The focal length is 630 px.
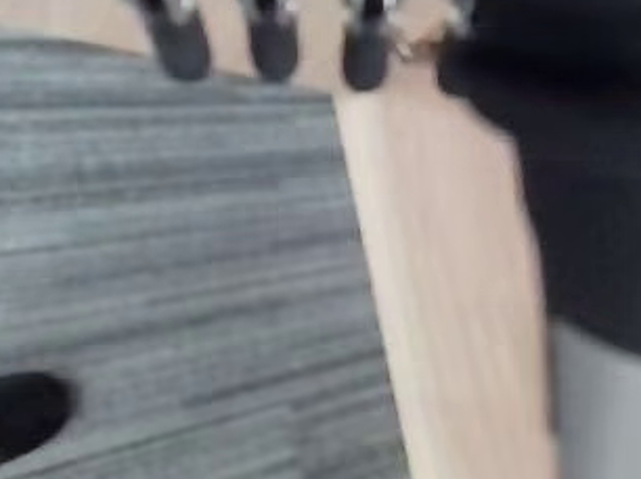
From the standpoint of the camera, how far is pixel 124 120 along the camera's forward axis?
0.618 m

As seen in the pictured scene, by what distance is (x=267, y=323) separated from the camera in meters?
0.644

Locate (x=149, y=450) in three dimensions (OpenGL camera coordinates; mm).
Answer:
(-149, -184, -586)

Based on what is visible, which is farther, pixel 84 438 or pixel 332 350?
pixel 332 350

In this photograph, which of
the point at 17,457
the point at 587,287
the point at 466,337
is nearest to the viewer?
the point at 587,287

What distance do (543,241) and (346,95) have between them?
651 mm

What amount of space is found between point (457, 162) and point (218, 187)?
0.256m

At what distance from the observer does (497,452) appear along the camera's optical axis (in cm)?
64.7

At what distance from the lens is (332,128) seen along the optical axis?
70.4 cm

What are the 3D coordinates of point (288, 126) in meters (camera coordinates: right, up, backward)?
(-0.035, 0.125, -0.684)

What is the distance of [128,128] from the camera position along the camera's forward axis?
2.029ft

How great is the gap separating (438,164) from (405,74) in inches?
4.06

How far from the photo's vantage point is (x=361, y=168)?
68.7 cm

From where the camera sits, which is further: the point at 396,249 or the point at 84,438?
the point at 396,249

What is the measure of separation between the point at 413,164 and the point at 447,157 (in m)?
0.045

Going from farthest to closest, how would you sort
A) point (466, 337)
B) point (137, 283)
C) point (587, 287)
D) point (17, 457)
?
point (466, 337) → point (137, 283) → point (17, 457) → point (587, 287)

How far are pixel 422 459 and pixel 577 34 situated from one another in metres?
0.661

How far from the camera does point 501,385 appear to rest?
2.167 ft

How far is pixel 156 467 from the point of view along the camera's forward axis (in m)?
0.586

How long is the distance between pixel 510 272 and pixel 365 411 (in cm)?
21.4

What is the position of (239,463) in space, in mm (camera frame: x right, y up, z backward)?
(-74, -206, -614)

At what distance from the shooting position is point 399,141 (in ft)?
2.138

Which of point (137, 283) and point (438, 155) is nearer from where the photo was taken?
point (137, 283)
